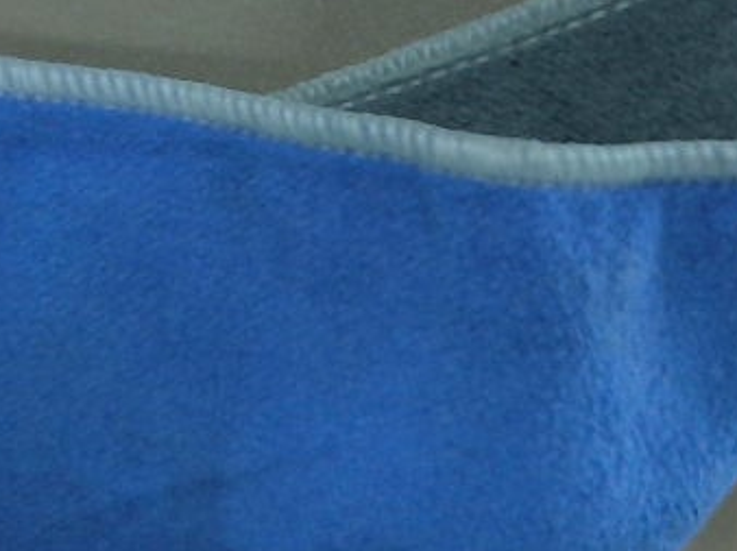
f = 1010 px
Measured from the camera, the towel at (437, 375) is 16cm away.
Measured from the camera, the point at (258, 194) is 16cm away.
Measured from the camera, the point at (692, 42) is 17cm away.
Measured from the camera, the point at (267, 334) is 17cm away.
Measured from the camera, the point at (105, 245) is 17cm away.
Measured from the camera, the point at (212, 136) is 16cm away.
